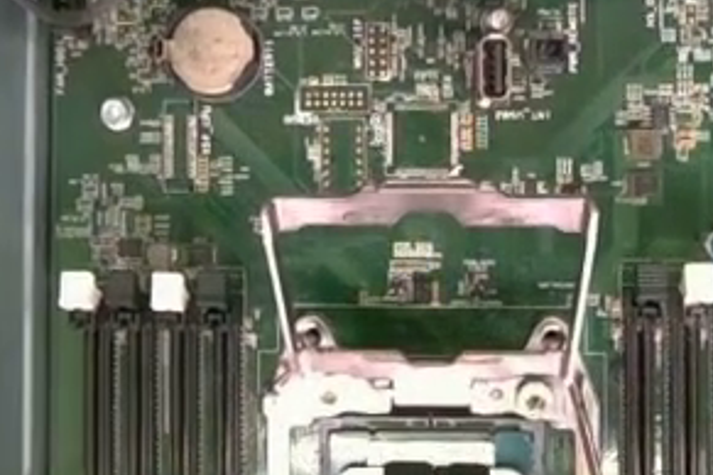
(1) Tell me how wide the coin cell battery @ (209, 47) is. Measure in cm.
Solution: approx. 2.3cm
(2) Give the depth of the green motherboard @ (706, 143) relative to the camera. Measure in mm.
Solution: approx. 223mm
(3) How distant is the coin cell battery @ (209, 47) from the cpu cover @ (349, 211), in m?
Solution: approx. 0.050m
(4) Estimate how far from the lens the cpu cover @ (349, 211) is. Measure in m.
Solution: approx. 0.224m
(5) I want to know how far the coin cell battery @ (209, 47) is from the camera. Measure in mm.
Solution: approx. 224mm
